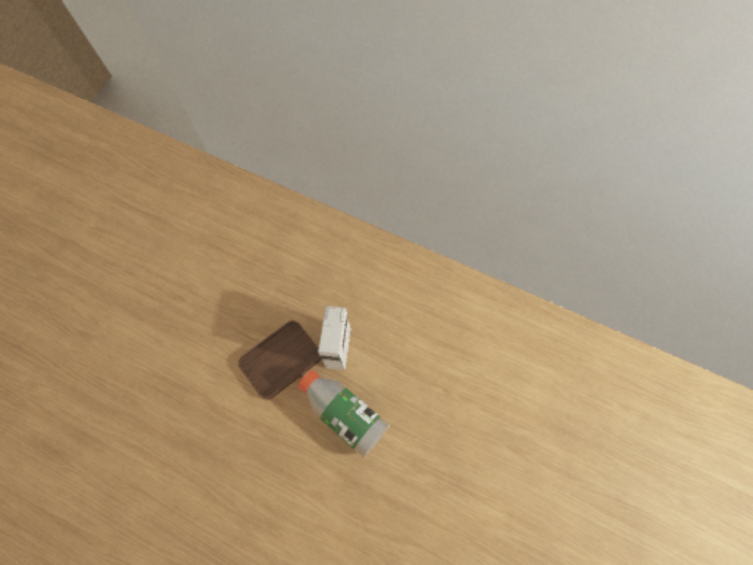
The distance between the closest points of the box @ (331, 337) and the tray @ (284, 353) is 0.9 cm.
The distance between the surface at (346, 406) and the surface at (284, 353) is 13.2 cm.
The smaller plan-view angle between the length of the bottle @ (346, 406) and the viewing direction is 47 deg.
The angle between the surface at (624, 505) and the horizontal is 0 deg.
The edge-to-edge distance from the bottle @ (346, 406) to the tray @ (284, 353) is 1.2 cm.
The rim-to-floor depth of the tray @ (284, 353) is 1.0 cm.
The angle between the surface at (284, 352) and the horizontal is 0 deg.
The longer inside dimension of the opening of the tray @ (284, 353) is 9.7 cm.
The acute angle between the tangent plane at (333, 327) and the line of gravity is 90 deg.
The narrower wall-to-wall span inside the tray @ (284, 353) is 6.7 cm.
